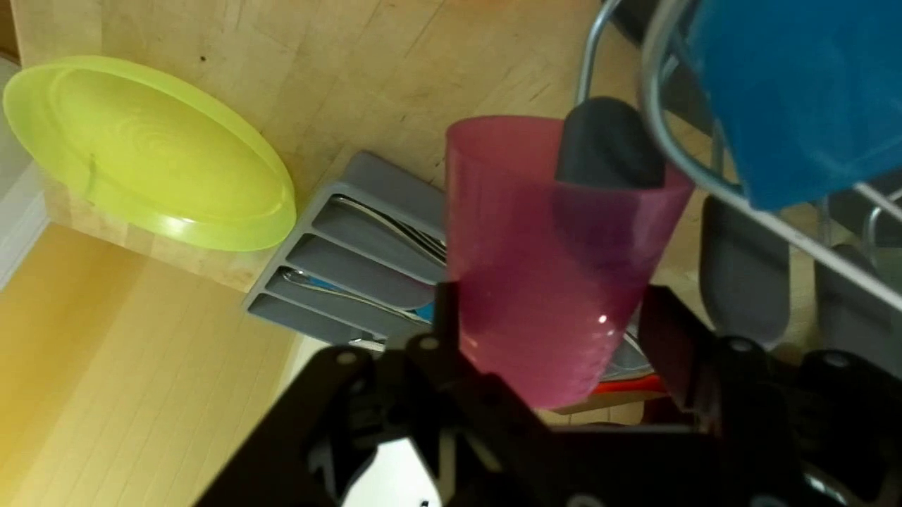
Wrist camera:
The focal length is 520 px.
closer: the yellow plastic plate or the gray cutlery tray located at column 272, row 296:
The yellow plastic plate.
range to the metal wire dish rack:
109 mm.
